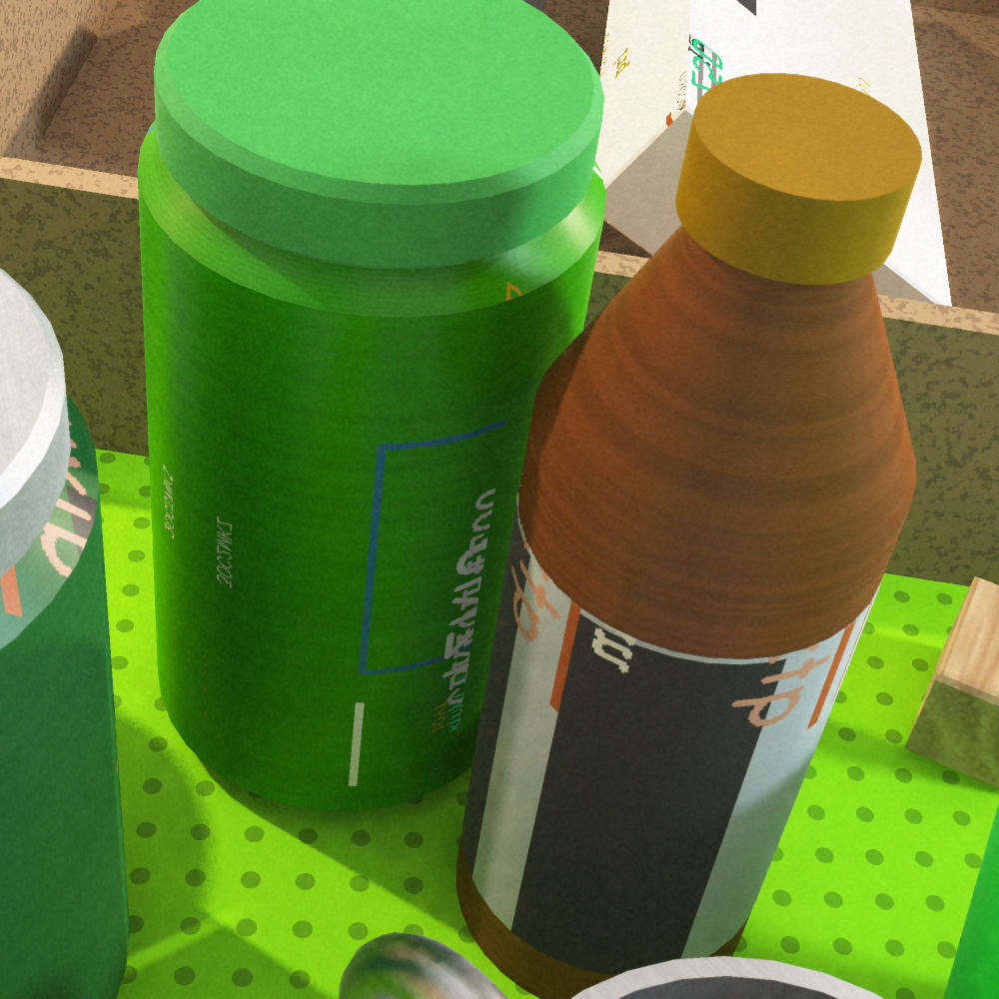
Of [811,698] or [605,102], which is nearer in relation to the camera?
[811,698]

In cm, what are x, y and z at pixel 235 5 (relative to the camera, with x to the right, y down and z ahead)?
(-4.2, -7.9, 27.5)

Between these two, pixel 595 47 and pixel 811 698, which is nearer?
pixel 811 698

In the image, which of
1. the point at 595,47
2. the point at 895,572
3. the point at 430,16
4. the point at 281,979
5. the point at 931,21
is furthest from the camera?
the point at 931,21

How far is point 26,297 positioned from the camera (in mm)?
234

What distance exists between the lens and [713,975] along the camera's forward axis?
0.760 ft

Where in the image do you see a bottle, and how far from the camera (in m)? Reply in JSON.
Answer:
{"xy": [693, 548], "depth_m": 0.237}

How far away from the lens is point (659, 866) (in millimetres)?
287

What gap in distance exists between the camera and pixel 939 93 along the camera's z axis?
22.81 inches

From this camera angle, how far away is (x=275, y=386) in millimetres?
266

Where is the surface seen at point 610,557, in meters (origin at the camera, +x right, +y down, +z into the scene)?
(0.016, 0.008, 0.243)

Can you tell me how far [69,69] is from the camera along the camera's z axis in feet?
1.698

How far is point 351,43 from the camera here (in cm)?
27.0

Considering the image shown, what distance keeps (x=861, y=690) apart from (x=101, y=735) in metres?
0.192

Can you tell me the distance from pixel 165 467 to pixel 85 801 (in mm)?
67

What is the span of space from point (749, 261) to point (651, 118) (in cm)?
20.7

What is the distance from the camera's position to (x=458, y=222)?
0.249m

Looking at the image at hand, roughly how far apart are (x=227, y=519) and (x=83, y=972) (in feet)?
0.257
